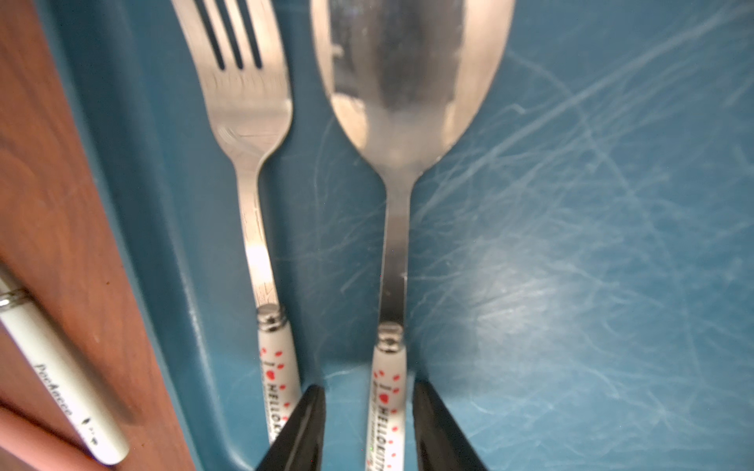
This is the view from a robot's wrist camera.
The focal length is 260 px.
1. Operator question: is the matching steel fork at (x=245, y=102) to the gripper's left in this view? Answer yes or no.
Yes.
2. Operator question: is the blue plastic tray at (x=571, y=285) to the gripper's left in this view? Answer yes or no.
No.
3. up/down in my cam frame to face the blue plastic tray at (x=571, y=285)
Up.
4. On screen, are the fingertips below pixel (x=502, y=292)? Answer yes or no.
Yes.
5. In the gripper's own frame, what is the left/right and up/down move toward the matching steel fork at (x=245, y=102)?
3.1 cm to the left; 8.7 cm up.
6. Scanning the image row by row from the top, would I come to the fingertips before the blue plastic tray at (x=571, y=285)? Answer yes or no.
No.
